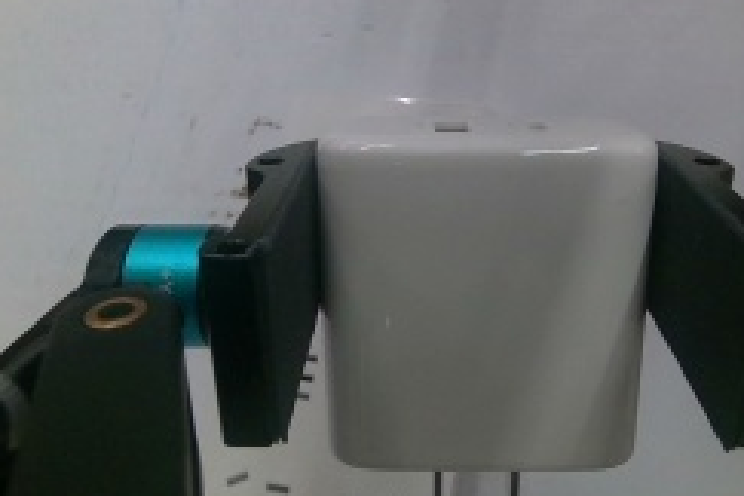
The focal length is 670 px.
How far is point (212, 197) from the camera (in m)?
0.289
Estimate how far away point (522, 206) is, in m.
0.091
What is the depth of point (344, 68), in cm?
30.7
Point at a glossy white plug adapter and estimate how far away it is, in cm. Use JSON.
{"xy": [488, 209], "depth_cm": 9.1}
